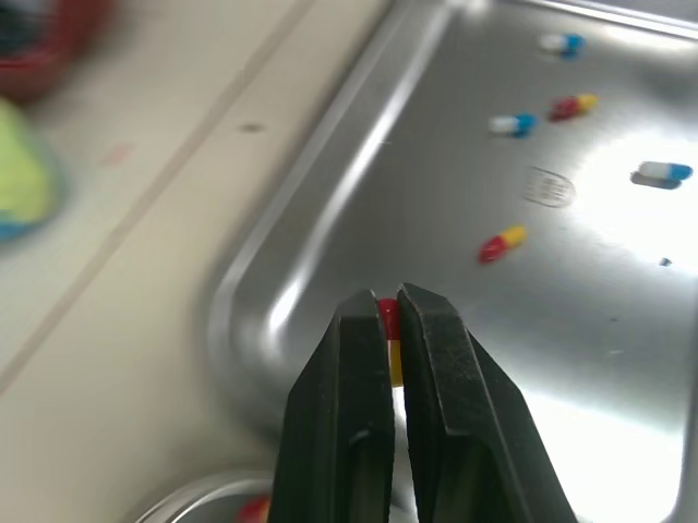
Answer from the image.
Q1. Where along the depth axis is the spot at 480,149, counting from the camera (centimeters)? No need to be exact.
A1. 21

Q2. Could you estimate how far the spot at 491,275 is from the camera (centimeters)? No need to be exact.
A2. 18

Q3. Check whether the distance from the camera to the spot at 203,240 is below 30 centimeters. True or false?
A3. True

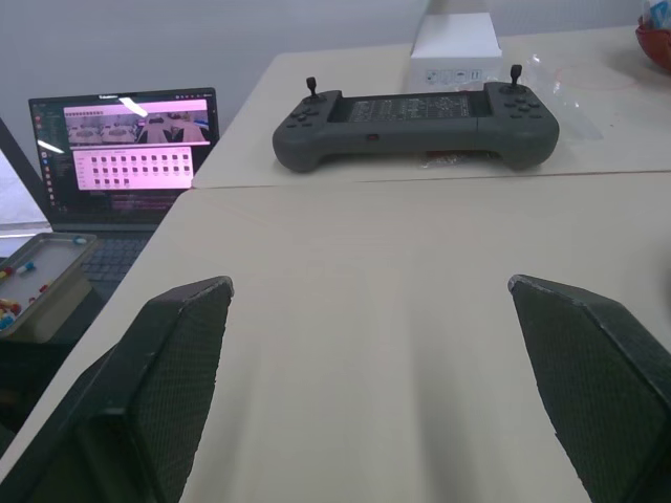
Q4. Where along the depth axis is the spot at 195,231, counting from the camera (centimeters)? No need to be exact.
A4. 29

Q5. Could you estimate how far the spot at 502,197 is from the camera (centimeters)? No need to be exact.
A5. 28

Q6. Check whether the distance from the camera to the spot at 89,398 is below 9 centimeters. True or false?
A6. True

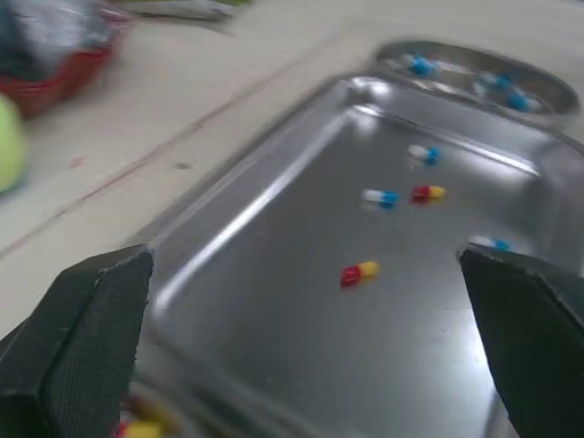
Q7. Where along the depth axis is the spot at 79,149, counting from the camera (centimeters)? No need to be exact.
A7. 30

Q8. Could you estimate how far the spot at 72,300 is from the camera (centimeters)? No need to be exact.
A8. 7

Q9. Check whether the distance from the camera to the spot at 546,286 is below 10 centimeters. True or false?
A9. True

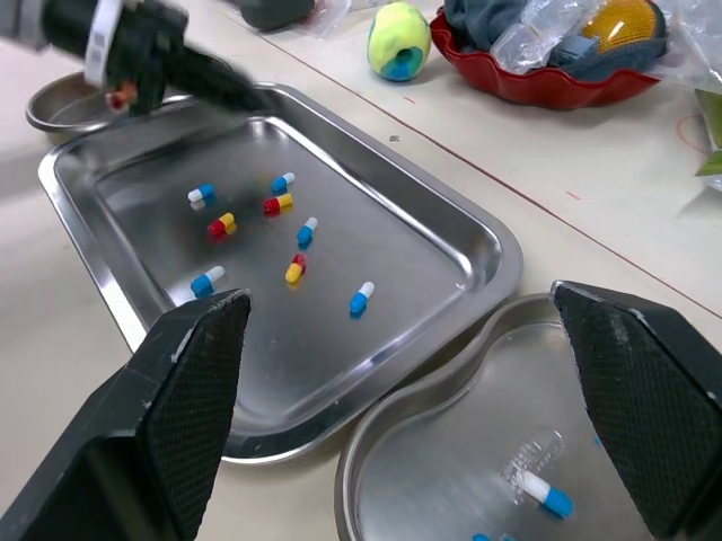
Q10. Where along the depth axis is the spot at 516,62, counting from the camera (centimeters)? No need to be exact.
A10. 37

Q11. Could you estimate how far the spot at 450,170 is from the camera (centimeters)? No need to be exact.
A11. 34

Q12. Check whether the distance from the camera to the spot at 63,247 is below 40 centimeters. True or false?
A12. True

